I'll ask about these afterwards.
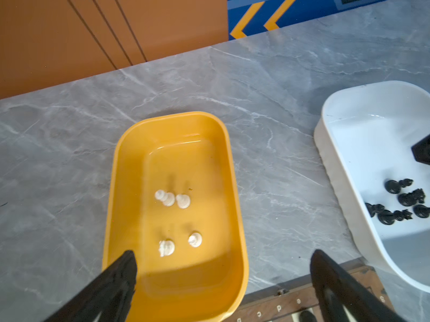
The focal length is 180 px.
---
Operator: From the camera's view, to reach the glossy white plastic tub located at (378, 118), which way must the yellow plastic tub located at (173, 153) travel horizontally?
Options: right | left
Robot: right
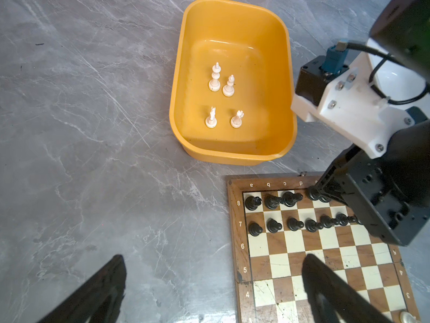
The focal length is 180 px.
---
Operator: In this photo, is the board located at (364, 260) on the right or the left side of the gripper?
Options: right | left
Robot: right
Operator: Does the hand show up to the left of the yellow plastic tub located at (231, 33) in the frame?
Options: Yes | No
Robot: Yes
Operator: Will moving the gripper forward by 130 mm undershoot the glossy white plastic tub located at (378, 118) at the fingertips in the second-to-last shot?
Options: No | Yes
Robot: Yes
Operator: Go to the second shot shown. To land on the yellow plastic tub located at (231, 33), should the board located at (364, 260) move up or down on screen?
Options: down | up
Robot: up
